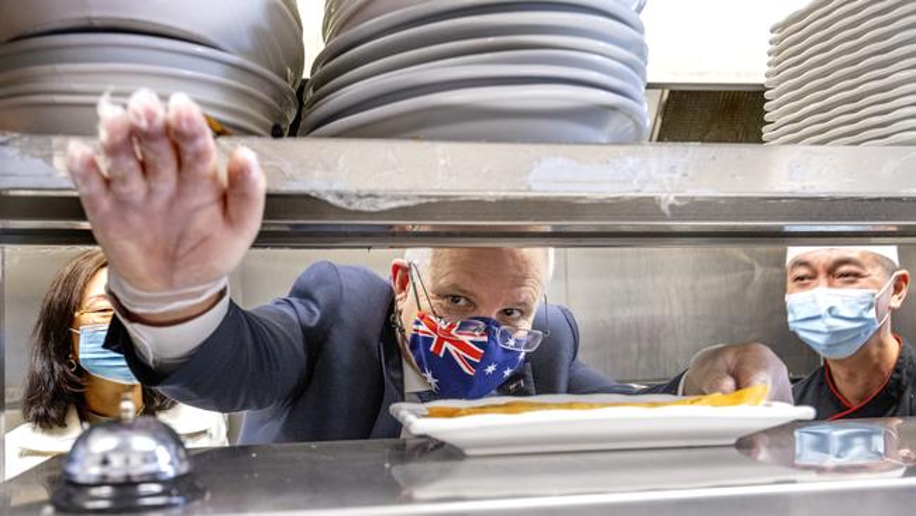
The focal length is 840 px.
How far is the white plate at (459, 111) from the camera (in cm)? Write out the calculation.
Endpoints: (312, 130), (647, 137)
Physical size: about 29.4 cm
Size in the image = sqrt((647 - 312)^2 + (137 - 130)^2) = 335 px
Depth = focal length * physical size / size in the image = 840 * 29.4 / 335 = 73.7 cm
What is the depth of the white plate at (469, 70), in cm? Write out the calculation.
Endpoints: (305, 81), (647, 70)
Physical size: about 29.4 cm
Size in the image = sqrt((647 - 305)^2 + (81 - 70)^2) = 342 px
Depth = focal length * physical size / size in the image = 840 * 29.4 / 342 = 72.2 cm
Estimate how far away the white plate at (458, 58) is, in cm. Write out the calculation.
Endpoints: (323, 68), (645, 60)
Physical size: about 27.8 cm
Size in the image = sqrt((645 - 323)^2 + (68 - 60)^2) = 322 px
Depth = focal length * physical size / size in the image = 840 * 27.8 / 322 = 72.5 cm
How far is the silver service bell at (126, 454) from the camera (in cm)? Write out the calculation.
Endpoints: (53, 492), (203, 492)
Physical size: about 11.4 cm
Size in the image = 203 - 53 = 150 px
Depth = focal length * physical size / size in the image = 840 * 11.4 / 150 = 63.8 cm
